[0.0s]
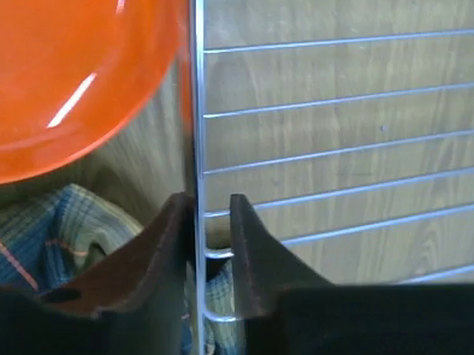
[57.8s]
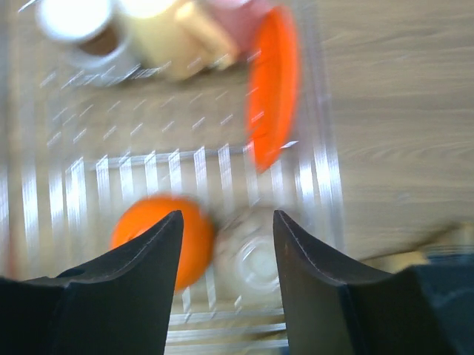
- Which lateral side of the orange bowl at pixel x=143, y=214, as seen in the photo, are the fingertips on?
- Right.
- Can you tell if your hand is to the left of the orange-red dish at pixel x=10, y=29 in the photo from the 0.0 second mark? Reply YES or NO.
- NO.
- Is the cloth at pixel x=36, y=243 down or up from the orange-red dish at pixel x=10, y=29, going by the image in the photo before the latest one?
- Down.
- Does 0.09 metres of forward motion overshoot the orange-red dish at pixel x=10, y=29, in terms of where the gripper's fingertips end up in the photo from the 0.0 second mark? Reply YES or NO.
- YES.
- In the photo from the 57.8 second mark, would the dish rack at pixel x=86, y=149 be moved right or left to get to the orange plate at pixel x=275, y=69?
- Right.
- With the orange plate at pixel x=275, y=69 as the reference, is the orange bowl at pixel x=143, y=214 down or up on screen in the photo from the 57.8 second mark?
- Down.
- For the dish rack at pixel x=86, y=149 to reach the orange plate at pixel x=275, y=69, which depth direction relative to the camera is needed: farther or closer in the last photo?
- Closer.
